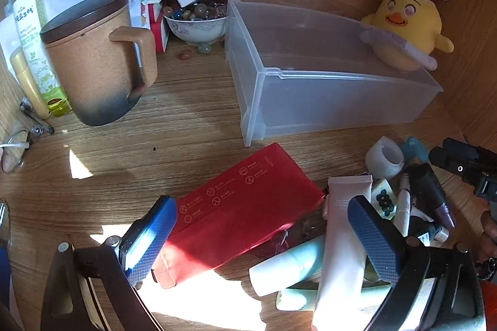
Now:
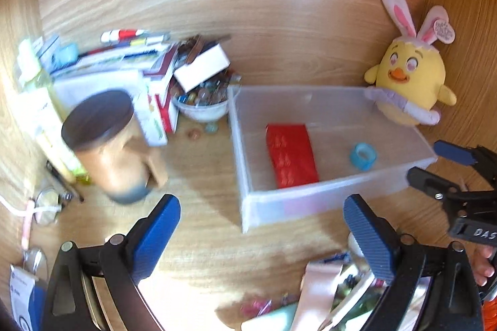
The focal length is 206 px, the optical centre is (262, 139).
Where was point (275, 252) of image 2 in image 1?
hidden
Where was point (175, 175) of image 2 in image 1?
[163, 91]
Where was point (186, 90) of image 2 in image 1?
[181, 6]
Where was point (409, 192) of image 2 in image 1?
[414, 127]
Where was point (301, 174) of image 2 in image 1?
hidden
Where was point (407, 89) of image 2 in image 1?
[405, 32]
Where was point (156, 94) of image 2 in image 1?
[150, 4]
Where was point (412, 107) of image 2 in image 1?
[411, 48]
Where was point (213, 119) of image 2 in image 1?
[208, 37]
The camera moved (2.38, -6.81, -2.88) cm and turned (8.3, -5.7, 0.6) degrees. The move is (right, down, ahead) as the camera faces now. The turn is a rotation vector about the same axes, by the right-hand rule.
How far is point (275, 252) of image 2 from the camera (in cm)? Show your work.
Match in image 1: hidden, so can't triangulate
Depth ≈ 19.1 cm
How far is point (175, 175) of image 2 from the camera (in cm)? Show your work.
Match in image 1: (163, 91)
Lens distortion: too large to triangulate
Depth ≈ 24.9 cm
